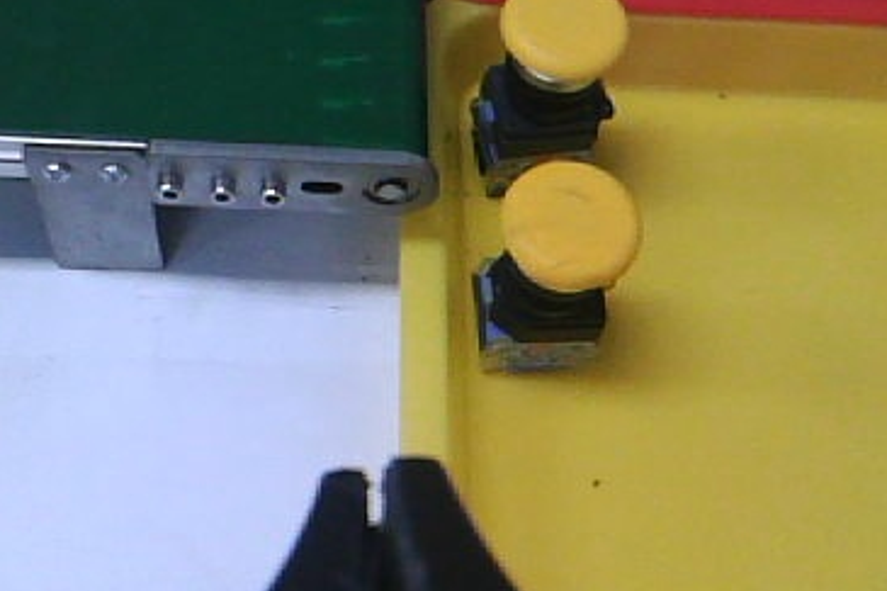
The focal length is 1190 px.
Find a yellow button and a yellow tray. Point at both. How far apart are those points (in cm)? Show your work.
Yellow button: at (567, 217), depth ≈ 31.6 cm
Yellow tray: at (832, 516), depth ≈ 35.7 cm
Difference in the image plane ≈ 12.2 cm
Depth difference = 35.7 - 31.6 = 4.1 cm
Straight-line distance = √(difference in the image plane² + depth difference²) = √(12.2² + 4.1²) = 12.9 cm
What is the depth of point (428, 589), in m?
0.088
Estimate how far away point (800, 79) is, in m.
0.430
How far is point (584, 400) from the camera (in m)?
0.371
